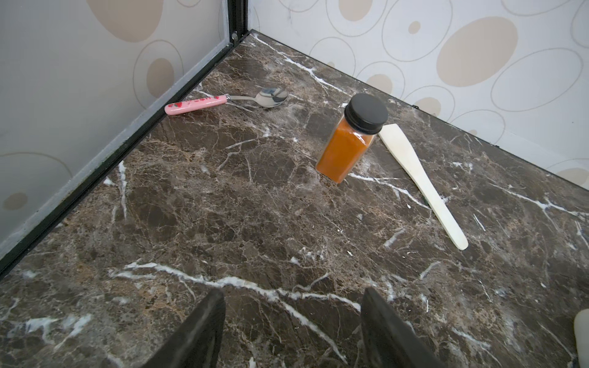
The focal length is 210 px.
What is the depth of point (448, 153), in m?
0.372
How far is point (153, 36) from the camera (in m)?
0.290
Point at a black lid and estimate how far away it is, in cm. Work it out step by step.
Location: (365, 113)
Endpoints: (348, 103), (383, 124)
Apparent size = sqrt((383 - 348)^2 + (124 - 103)^2) = 41 px
Actual size ≈ 4.0 cm
Distance = focal length * actual size / apparent size = 210 * 4.0 / 41 = 20.5 cm
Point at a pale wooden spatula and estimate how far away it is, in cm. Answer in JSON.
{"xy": [391, 134], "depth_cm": 35.7}
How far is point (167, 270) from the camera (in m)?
0.203
